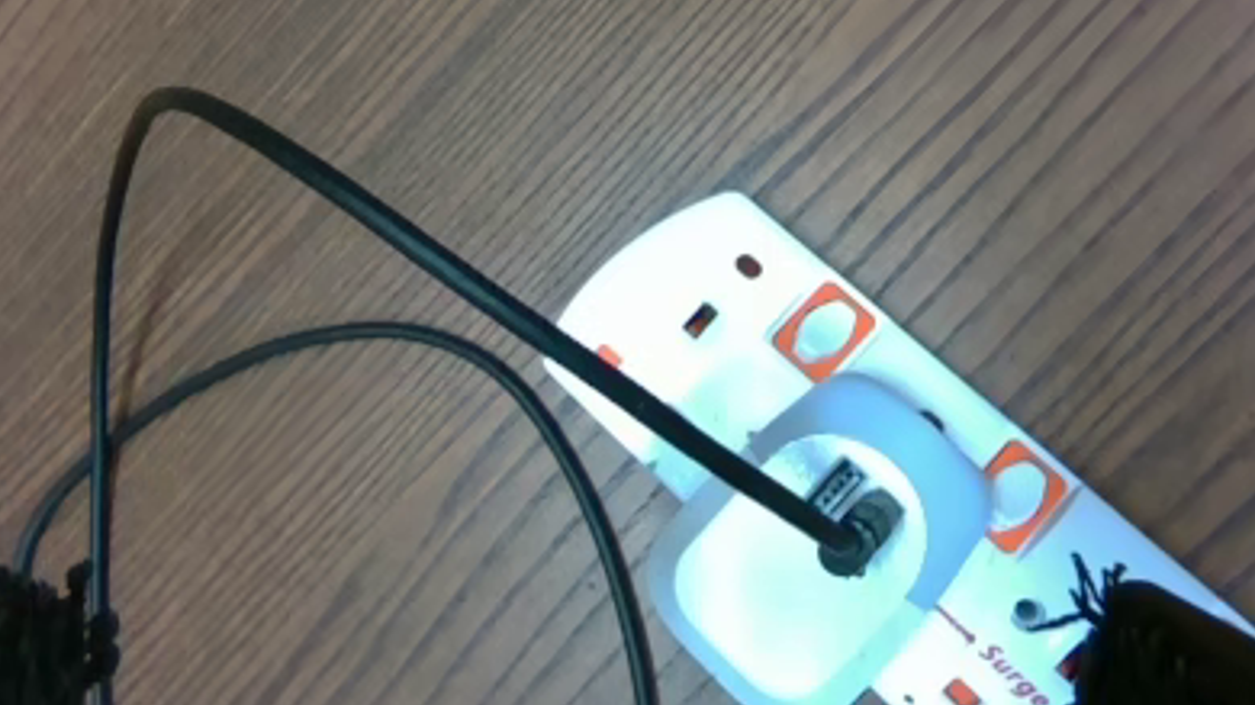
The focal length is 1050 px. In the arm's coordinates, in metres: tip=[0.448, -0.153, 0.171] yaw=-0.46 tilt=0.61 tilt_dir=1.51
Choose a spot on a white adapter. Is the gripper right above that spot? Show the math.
White adapter: at (780, 619)
Where the gripper would land: (748, 501)
Error right in the image ≈ 0.006 m
Error up in the image ≈ -0.023 m
Image right, in the arm's axes = (cos(yaw), sin(yaw)) = (cos(-0.46), sin(-0.46)) = (0.896, -0.444)
Image up, in the arm's axes = (-sin(yaw), cos(yaw)) = (0.444, 0.896)
Move = error right * image right + error up * image up = 0.006 * (0.896, -0.444) + (-0.023) * (0.444, 0.896) = (-0.005, -0.023) m
Goal = tip + move = (0.448, -0.153) + (-0.005, -0.023) = (0.443, -0.176) m
Length of the move = sqrt((-0.005)^2 + (-0.023)^2) = 0.024 m
Lined up (within 0.02 m)? 0.024 >= 0.02, so no
